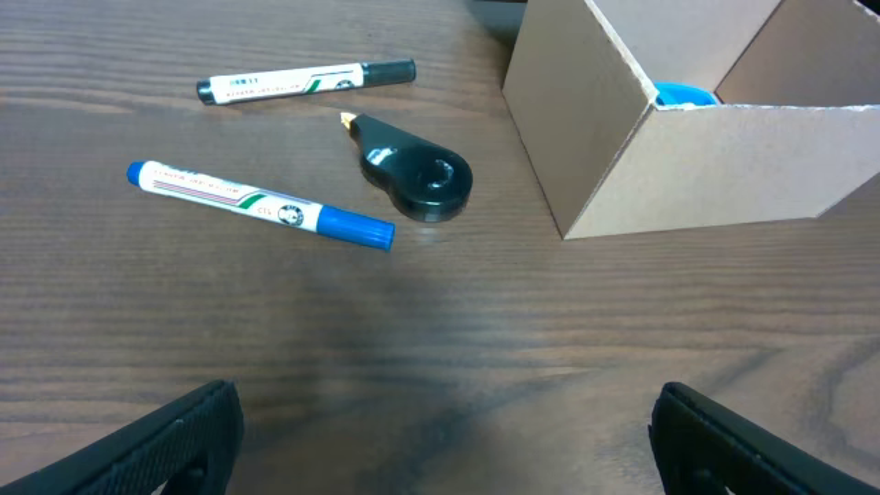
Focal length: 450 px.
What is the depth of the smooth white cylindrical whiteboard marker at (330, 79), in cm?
28.6
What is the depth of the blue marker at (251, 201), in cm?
23.0
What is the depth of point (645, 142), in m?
0.195
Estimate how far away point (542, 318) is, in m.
0.230
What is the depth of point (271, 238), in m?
0.233
